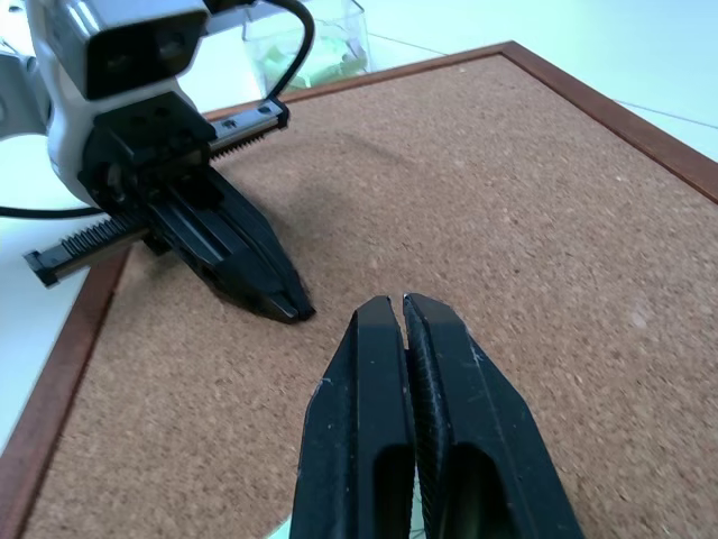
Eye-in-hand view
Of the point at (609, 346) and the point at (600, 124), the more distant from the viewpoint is the point at (600, 124).
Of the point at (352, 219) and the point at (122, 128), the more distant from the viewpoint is the point at (352, 219).
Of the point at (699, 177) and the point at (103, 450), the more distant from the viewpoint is the point at (699, 177).
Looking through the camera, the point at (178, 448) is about 137 millimeters away.
